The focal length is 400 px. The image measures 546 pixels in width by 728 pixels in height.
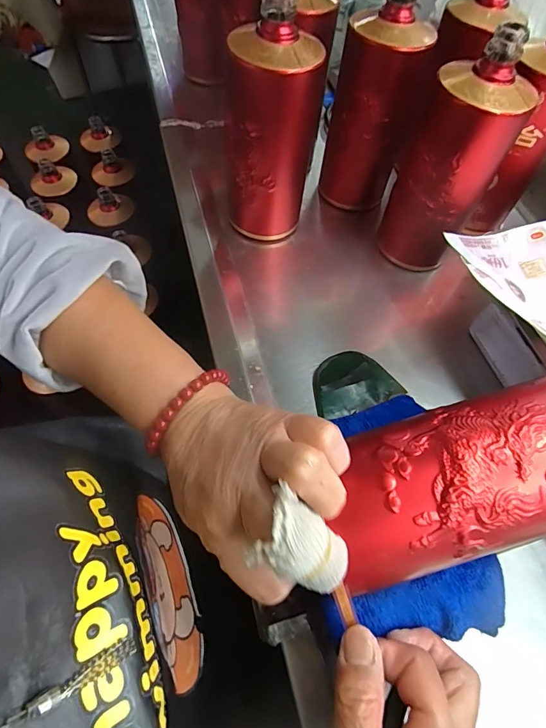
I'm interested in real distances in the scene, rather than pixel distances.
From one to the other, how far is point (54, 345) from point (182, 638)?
0.697ft

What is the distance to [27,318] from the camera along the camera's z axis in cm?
24.0

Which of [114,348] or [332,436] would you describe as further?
[114,348]

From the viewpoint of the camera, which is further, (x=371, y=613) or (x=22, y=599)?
(x=371, y=613)

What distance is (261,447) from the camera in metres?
0.196

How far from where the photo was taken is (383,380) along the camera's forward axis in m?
0.371

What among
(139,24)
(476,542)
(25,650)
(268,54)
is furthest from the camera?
(139,24)

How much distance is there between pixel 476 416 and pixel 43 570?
215 mm

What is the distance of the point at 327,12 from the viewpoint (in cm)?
37.2

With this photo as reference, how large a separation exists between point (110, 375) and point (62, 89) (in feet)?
6.557

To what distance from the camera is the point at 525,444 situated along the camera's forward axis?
0.205 m

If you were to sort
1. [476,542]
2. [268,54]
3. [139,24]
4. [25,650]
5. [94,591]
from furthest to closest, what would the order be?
[139,24] > [268,54] > [476,542] > [94,591] > [25,650]

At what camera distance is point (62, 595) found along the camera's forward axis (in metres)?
0.166

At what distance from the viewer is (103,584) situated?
187 millimetres

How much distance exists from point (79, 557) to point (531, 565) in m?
0.315

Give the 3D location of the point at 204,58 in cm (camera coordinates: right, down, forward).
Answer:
(-9.9, -44.3, 57.6)

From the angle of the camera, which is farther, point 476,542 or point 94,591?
point 476,542

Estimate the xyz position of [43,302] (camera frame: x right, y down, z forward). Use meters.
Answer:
(-0.137, -0.037, 0.244)

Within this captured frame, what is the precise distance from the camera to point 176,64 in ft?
2.045

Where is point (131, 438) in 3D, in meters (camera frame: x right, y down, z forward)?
(-0.146, 0.077, 0.425)

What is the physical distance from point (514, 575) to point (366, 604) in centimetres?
14.5

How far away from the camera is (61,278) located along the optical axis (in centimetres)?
24.9

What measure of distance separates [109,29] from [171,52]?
801 millimetres
